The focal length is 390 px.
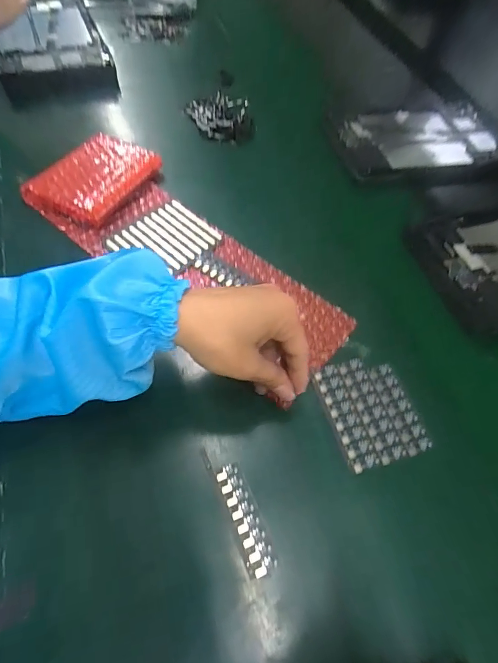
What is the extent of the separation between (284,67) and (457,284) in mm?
925

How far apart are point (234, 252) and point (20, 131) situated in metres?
0.371

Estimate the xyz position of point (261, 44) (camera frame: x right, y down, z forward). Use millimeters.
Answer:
(30, -708, 1016)

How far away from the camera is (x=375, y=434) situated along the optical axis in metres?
0.323

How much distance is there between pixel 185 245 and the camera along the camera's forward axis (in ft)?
1.371

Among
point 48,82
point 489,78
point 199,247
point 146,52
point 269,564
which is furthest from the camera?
point 489,78

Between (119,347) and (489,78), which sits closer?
(119,347)

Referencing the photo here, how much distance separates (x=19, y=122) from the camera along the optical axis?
543mm

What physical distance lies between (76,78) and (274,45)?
2.164 ft

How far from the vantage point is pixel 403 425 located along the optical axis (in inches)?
12.99

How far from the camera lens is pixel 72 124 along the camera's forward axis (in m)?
0.559

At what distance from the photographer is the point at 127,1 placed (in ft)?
2.374

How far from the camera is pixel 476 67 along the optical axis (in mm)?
1034

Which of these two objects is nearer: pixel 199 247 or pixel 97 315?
pixel 97 315

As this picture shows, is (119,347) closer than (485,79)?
Yes

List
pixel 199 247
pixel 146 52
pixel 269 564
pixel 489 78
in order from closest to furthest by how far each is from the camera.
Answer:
pixel 269 564 → pixel 199 247 → pixel 146 52 → pixel 489 78

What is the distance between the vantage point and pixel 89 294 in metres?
0.229

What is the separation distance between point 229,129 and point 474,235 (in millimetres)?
325

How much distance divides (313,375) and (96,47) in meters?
0.579

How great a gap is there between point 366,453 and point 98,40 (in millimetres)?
682

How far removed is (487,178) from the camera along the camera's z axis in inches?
20.71

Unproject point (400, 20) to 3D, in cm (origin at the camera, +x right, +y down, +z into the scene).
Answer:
(35.4, -72.3, 96.7)

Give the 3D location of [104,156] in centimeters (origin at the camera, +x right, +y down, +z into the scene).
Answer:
(-16.7, -19.9, 46.0)
